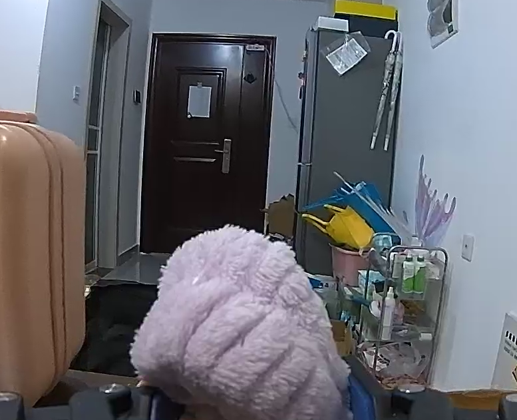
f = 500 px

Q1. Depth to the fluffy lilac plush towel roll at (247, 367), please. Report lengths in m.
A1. The depth is 0.10 m.

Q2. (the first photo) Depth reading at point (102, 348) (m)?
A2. Approximately 1.12 m.

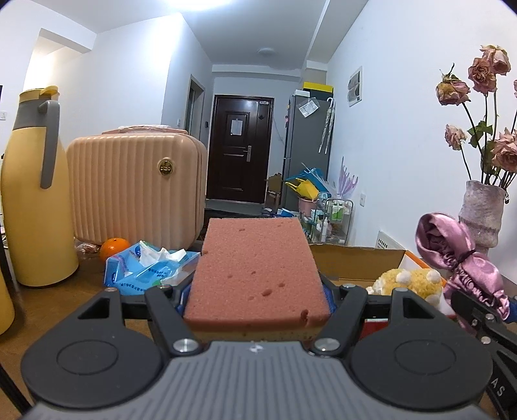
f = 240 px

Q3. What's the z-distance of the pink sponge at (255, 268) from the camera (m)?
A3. I'd say 0.13 m.

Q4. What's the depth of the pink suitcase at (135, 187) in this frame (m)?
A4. Depth: 0.40 m.

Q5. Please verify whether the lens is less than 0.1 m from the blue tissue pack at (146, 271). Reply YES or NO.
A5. NO

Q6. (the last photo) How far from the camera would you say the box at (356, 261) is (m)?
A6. Looks like 0.41 m.

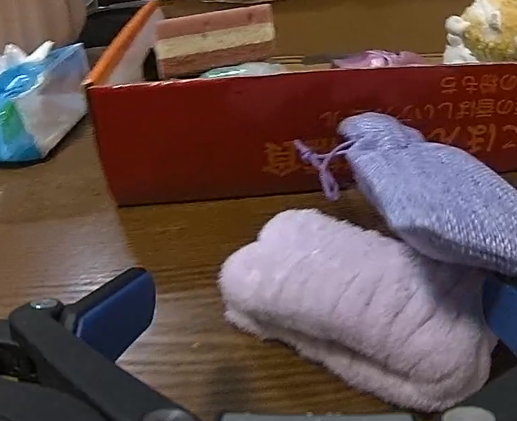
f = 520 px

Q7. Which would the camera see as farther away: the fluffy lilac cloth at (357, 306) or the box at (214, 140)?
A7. The box is farther.

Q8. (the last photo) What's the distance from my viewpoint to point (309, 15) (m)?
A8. Close to 0.44 m.

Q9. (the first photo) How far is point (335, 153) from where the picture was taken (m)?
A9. 2.88 m, roughly.

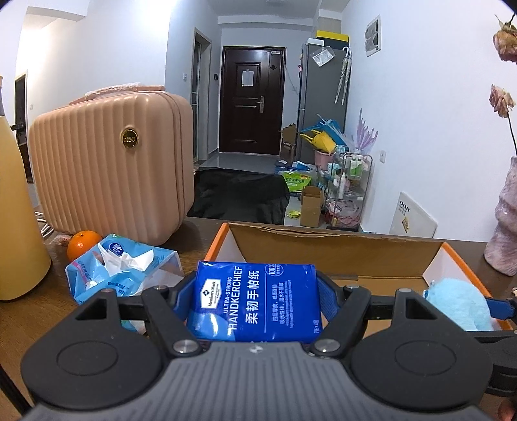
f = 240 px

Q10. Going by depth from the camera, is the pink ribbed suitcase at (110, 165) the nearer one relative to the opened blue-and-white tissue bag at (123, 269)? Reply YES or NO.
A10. NO

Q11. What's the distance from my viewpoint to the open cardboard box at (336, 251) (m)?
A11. It's about 0.31 m away.

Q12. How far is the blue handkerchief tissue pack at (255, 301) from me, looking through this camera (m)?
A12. Its depth is about 0.12 m.

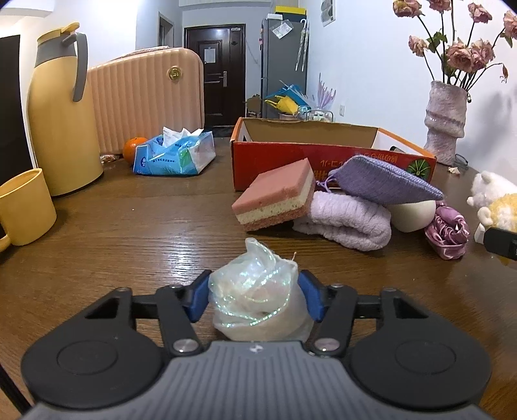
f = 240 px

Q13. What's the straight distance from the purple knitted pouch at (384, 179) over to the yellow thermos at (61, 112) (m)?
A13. 0.46 m or so.

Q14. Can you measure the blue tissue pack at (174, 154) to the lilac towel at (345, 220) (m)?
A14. I'd say 0.29 m.

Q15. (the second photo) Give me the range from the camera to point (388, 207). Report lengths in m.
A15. 1.35 m, roughly.

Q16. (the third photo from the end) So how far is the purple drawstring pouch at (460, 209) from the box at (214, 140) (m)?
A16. Around 0.15 m.

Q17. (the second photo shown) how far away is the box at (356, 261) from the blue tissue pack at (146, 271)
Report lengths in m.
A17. Straight line: 0.35 m.

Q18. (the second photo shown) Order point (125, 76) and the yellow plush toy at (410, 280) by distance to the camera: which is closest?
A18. Should be the yellow plush toy at (410, 280).

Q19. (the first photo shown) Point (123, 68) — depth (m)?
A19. Point (123, 68) sits about 3.87 m away.

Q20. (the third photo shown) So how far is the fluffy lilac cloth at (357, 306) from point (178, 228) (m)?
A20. 0.13 m or so.

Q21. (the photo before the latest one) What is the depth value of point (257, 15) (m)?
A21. Roughly 3.15 m from the viewpoint.

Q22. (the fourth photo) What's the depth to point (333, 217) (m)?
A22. Its depth is about 1.98 m.

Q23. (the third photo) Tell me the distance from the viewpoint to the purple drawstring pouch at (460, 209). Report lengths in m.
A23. I'd estimate 0.14 m.

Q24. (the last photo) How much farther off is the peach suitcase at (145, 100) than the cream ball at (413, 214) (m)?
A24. About 0.21 m further away.

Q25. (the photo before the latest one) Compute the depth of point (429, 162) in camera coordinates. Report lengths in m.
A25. It's 0.96 m away.

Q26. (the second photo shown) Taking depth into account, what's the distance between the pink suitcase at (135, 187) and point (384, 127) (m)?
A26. 1.58 m

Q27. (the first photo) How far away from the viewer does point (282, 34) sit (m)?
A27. Roughly 4.49 m.

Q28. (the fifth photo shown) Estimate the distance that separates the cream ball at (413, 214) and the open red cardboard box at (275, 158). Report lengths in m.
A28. That's roughly 0.18 m.

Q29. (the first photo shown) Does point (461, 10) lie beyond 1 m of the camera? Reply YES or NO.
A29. YES

